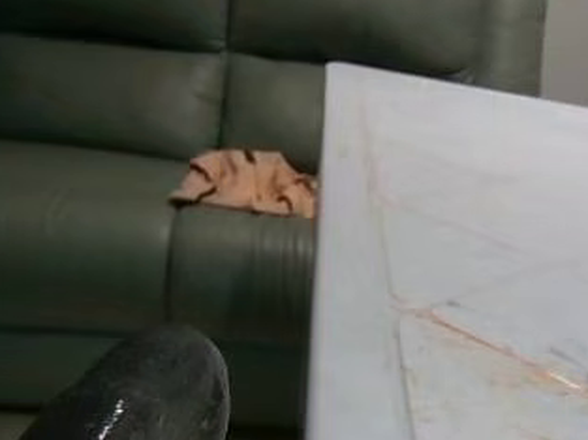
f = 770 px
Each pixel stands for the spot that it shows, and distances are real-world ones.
From the spot at pixel x=408, y=378 to the spot at pixel x=228, y=166 it is 104.5cm.
In this image, the depth of the spot at pixel x=207, y=185 is roughly 124.6cm.
Relative to the camera, the spot at pixel x=228, y=166 sits at a depth of 131.5cm.
